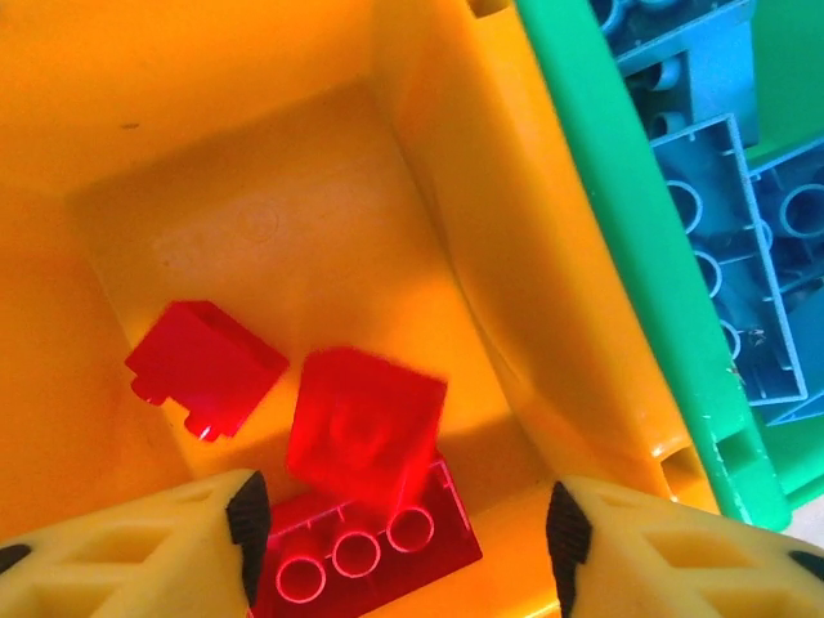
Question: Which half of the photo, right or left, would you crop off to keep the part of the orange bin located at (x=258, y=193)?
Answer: Right

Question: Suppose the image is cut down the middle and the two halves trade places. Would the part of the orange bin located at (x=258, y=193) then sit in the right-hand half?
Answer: Yes

